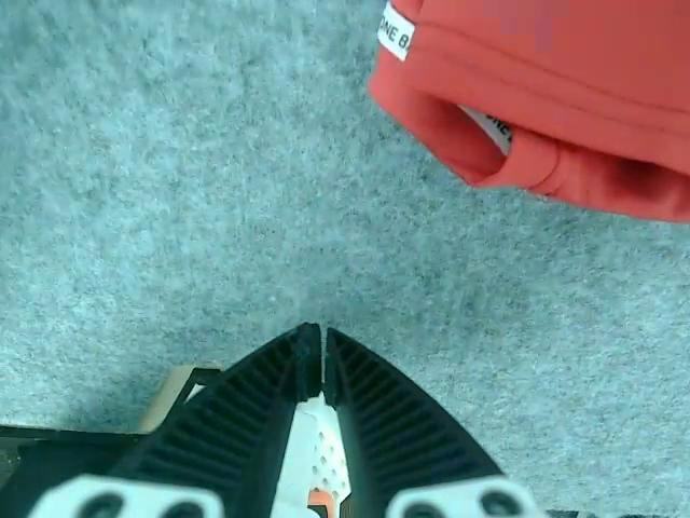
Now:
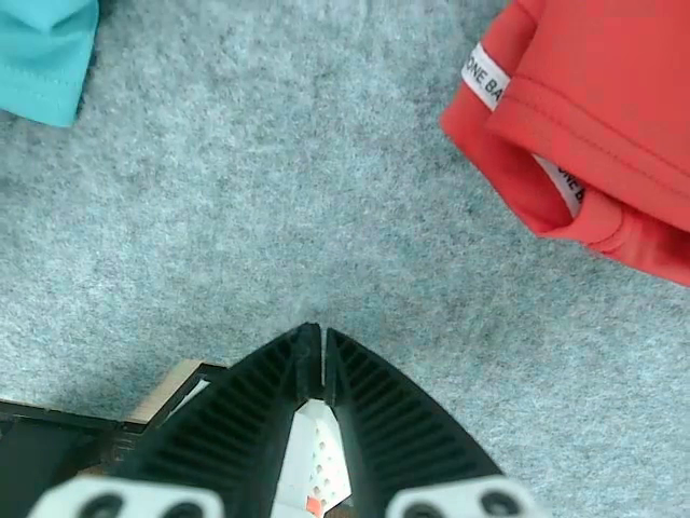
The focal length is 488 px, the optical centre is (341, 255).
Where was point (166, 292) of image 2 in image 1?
[145, 302]
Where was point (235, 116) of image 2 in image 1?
[173, 116]
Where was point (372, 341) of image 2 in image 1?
[353, 325]
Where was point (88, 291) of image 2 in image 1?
[73, 310]
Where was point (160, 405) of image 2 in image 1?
[163, 414]
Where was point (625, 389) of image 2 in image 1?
[628, 342]
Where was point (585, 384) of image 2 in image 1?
[584, 343]
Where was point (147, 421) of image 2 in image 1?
[153, 431]
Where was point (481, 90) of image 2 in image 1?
[395, 47]
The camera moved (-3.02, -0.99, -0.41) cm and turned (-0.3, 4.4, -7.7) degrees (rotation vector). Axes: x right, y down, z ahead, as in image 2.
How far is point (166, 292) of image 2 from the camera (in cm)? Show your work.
Same point in image 1: (145, 302)
Lens distortion: small
With the camera's turn undone = (145, 302) rotated by (0.3, -4.4, 7.7) degrees = (96, 271)
Disparity in x = 96 − 166 = -70 px
Pixels from centre = 96 − 341 = -245 px
Depth = (focal length × move right − pixels from centre × move ahead) ÷ disparity = (488 × (-3.02) − (-245) × (-0.41)) ÷ (-70) = (-1473.76 − 100.45) ÷ (-70) = -1574.21 ÷ (-70) = 22.5 cm
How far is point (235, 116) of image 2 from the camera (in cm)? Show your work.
Same point in image 1: (173, 116)
Lens distortion: small
With the camera's turn undone = (173, 116) rotated by (0.3, -4.4, 7.7) degrees = (151, 85)
Disparity in x = 151 − 235 = -84 px
Pixels from centre = 151 − 341 = -190 px
Depth = (focal length × move right − pixels from centre × move ahead) ÷ disparity = (488 × (-3.02) − (-190) × (-0.41)) ÷ (-84) = (-1473.76 − 77.9) ÷ (-84) = -1551.66 ÷ (-84) = 18.5 cm
